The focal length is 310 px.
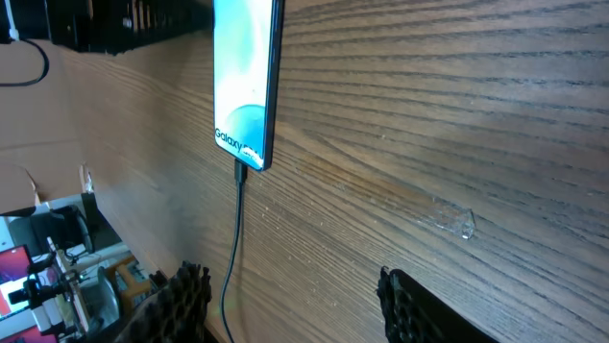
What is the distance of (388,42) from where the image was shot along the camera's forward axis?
0.542 ft

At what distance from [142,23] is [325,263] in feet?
0.735

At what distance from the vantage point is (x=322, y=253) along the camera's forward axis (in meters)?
0.246

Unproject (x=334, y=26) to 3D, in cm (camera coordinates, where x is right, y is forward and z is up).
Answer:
(1.8, 18.5, 8.7)

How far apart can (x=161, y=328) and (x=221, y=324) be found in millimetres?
415

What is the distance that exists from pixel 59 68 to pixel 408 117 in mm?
818

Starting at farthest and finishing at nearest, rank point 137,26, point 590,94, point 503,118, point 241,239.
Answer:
1. point 241,239
2. point 137,26
3. point 503,118
4. point 590,94

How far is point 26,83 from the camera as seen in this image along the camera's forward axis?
65.7 cm

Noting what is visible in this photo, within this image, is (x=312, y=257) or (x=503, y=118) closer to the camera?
(x=503, y=118)

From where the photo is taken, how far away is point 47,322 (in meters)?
1.436

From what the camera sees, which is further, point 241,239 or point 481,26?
point 241,239

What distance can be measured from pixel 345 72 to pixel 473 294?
5.70 inches

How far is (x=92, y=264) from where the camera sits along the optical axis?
144.4 centimetres

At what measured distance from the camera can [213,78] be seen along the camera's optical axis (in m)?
0.287

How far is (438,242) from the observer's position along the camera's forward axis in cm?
17.6

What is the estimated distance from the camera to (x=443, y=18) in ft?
0.474

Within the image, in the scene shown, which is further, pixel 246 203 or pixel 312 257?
pixel 246 203

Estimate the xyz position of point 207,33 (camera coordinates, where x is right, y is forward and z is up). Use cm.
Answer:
(-8.6, 27.5, 12.3)

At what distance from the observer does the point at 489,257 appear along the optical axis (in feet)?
0.521

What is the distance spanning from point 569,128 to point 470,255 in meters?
0.076

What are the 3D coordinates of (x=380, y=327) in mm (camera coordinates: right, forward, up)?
(55, 223, -112)

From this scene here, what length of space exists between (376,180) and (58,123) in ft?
2.708

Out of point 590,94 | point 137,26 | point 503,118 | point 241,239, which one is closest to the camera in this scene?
point 590,94
